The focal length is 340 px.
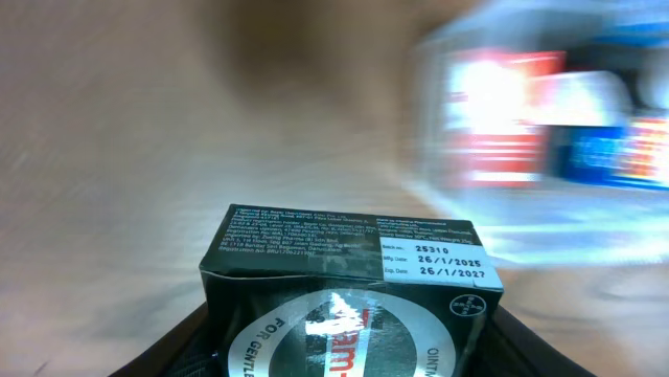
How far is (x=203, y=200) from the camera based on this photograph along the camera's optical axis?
226 millimetres

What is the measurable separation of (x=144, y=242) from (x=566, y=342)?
388 millimetres

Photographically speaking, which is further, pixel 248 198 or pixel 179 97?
pixel 248 198

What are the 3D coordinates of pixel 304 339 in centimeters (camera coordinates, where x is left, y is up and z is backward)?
(0.7, -3.2, -7.3)

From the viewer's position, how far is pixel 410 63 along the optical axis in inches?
9.18

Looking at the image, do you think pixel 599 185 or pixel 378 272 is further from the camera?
pixel 599 185

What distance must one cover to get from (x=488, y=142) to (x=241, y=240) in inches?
9.33

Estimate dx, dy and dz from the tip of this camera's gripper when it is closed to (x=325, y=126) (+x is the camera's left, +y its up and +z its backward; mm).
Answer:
(6, 76, -136)

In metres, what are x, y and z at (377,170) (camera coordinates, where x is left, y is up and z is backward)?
(-0.030, 0.014, -0.247)

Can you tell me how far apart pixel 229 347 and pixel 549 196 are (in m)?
0.293

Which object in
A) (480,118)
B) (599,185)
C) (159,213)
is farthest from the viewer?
(599,185)

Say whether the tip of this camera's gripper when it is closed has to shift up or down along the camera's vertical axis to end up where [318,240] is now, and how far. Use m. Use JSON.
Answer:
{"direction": "up", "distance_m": 0.023}

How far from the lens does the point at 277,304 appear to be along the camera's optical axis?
69 mm

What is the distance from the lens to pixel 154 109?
0.207 metres

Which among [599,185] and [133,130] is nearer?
[133,130]

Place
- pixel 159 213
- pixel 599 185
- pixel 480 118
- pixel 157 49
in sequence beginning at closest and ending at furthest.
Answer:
pixel 157 49 < pixel 159 213 < pixel 480 118 < pixel 599 185

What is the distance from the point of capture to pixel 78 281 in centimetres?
22.2

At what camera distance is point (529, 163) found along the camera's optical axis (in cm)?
27.2

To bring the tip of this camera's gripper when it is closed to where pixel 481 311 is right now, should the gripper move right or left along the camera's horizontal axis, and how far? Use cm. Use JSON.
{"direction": "right", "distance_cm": 3.1}

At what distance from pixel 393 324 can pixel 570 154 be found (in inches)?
9.56

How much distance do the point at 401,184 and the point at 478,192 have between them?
0.215 ft

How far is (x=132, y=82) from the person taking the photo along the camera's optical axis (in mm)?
201

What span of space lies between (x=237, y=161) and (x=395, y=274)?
17.9cm

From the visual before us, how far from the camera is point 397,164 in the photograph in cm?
24.9

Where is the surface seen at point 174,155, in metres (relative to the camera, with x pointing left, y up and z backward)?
(0.104, 0.021, -0.216)

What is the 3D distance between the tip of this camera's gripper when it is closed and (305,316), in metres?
0.027

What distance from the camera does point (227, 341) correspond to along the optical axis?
0.243 ft
